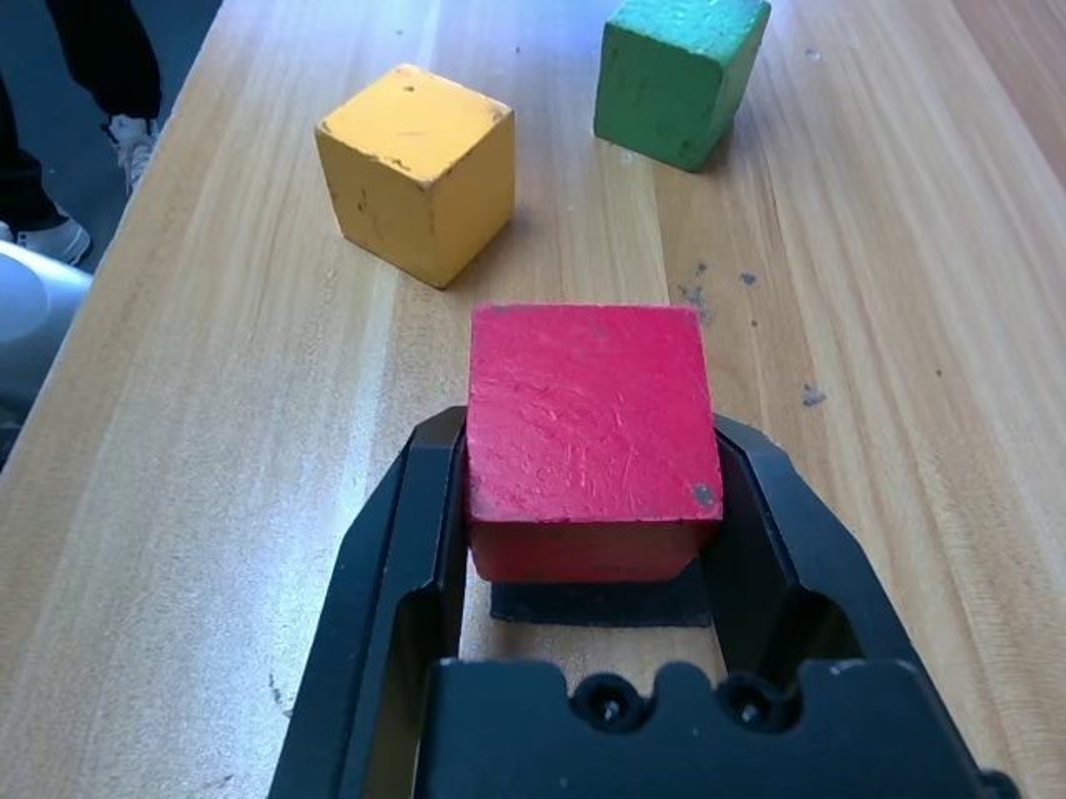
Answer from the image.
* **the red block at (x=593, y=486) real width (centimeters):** 4.0
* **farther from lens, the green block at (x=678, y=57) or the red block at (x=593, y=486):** green block
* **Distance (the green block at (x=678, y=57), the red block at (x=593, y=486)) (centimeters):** 14.9
